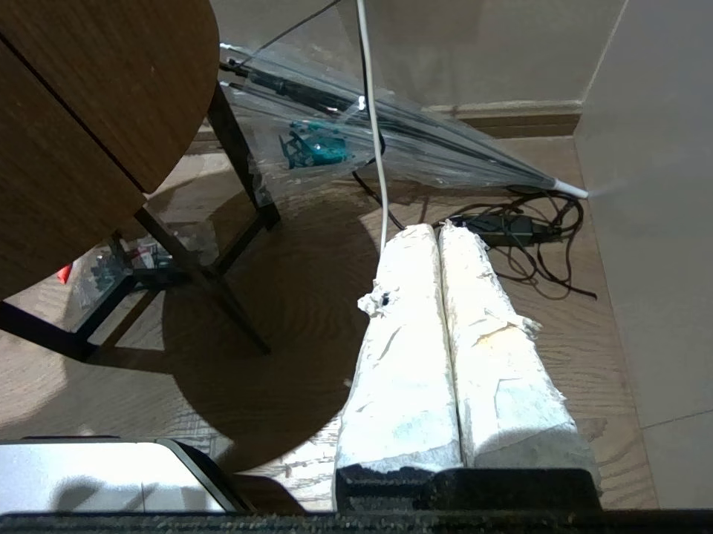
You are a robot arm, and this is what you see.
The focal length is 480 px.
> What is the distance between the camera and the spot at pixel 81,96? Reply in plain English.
In camera coordinates, the spot at pixel 81,96 has a depth of 27.0 cm.
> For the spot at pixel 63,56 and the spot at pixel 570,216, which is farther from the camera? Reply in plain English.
Seen from the camera, of the spot at pixel 63,56 and the spot at pixel 570,216 the further one is the spot at pixel 570,216.
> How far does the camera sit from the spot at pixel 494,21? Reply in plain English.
The z-distance from the camera to the spot at pixel 494,21 is 64.5 cm.
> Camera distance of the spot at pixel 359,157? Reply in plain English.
The spot at pixel 359,157 is at a depth of 73.3 cm.
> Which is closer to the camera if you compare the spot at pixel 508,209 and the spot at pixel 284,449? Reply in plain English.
Comparing the spot at pixel 508,209 and the spot at pixel 284,449, the smaller distance from the camera belongs to the spot at pixel 284,449.
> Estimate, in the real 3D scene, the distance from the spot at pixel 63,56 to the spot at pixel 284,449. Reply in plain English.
The straight-line distance between the spot at pixel 63,56 and the spot at pixel 284,449 is 55.5 cm.
